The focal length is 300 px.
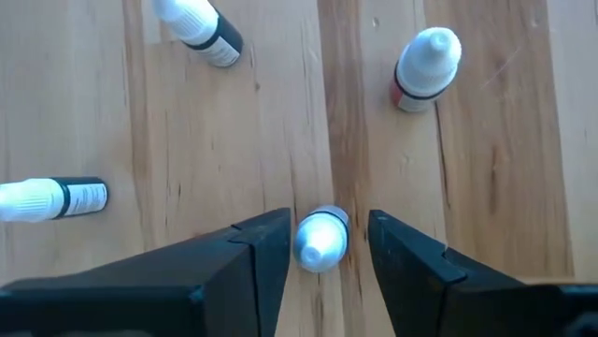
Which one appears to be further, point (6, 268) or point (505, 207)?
point (6, 268)

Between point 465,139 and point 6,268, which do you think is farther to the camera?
point 6,268

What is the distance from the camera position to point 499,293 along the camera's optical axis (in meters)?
0.045

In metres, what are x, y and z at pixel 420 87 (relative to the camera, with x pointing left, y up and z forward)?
(-0.036, 0.026, 0.095)

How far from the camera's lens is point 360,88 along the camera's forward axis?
0.427 ft

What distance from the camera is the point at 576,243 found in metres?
0.113

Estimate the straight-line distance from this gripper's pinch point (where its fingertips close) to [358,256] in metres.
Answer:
0.030

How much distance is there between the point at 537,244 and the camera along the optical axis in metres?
0.116

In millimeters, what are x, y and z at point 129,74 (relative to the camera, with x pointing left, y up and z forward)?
(89, 48, 153)

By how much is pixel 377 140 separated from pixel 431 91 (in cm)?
3.6

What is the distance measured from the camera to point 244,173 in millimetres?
140

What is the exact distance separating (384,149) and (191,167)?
90mm

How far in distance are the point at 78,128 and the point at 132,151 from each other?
36 millimetres

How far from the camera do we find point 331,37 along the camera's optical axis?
0.133 metres

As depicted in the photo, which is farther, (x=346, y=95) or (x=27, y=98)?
(x=27, y=98)

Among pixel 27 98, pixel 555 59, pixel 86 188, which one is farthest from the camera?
pixel 27 98

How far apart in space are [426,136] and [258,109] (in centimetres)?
7.4

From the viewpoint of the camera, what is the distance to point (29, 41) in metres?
0.165

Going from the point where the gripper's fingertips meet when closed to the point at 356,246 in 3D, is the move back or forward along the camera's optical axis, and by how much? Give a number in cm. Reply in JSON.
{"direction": "forward", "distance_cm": 2.0}

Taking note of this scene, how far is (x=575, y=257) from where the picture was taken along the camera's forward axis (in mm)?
113

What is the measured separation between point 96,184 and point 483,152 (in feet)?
0.581

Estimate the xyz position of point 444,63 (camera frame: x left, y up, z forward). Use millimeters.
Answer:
(-39, 30, 84)

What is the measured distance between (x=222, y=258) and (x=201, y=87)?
0.109 m

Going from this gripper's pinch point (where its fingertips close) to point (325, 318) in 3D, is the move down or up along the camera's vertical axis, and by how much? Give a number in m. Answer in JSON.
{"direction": "down", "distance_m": 0.047}

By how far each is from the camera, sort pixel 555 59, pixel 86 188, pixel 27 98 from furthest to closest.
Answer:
pixel 27 98, pixel 86 188, pixel 555 59

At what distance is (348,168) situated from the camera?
0.131 m

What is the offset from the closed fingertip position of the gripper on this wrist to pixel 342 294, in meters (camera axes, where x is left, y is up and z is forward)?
(-0.006, -0.035, 0.021)
